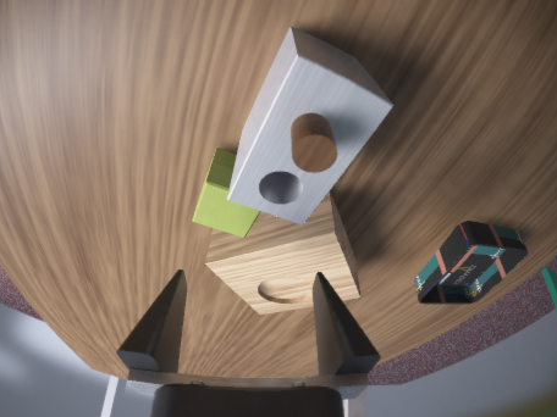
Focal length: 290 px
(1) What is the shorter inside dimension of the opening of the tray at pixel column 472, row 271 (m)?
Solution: 0.08 meters
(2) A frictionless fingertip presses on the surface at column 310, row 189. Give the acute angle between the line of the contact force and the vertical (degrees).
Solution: 0 deg
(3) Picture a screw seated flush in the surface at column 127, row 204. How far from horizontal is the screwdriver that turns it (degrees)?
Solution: 90 deg
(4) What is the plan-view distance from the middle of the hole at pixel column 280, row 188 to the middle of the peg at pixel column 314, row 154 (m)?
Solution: 0.03 meters
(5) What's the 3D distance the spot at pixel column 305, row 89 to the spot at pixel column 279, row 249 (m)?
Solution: 0.10 meters
